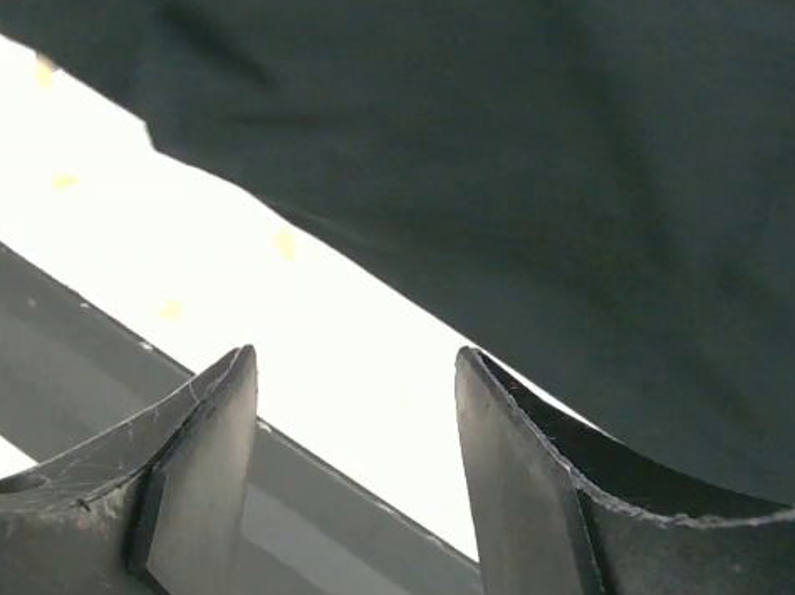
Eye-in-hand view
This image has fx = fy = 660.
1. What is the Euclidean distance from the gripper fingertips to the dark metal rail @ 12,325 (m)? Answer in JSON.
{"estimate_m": 0.259}
